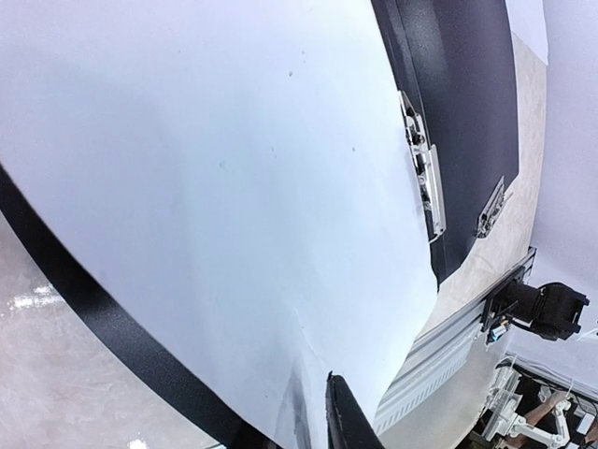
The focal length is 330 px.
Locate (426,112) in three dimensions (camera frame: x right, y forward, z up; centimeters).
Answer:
(9.4, 22.5, 8.4)

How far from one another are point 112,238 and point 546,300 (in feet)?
1.89

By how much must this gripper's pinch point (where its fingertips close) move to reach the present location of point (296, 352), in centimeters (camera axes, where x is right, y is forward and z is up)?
(-0.3, 9.6, -2.6)

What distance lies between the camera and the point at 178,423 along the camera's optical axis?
168 mm

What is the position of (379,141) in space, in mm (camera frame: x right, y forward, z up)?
(49, 195, 51)

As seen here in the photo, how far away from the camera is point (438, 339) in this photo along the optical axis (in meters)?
0.36

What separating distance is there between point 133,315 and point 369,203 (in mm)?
147

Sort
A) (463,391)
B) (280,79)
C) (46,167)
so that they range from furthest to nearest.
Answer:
1. (463,391)
2. (280,79)
3. (46,167)

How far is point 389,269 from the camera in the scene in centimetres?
23.2

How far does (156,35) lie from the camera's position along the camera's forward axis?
108 millimetres

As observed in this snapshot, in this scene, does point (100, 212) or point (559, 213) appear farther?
point (559, 213)

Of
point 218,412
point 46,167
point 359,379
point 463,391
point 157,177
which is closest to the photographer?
point 46,167

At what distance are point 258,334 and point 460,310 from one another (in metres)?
0.31

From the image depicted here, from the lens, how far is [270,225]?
0.525ft

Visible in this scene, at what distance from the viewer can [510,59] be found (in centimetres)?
32.4

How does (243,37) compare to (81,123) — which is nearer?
(81,123)

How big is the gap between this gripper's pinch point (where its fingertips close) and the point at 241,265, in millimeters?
74

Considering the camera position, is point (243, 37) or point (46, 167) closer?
point (46, 167)

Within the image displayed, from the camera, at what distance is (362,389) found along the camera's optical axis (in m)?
0.25

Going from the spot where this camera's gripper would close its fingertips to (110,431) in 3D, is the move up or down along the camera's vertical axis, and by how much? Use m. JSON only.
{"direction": "down", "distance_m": 0.067}

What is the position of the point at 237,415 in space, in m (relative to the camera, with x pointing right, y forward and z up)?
(-0.038, 0.179, -0.118)

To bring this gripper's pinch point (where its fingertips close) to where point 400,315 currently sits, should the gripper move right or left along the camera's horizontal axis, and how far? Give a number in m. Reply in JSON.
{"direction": "right", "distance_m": 0.083}

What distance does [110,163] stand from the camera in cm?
11.0

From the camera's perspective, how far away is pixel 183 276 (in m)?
0.14

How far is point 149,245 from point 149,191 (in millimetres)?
22

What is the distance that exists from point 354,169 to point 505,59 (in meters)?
0.30

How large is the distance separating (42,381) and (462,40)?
1.264ft
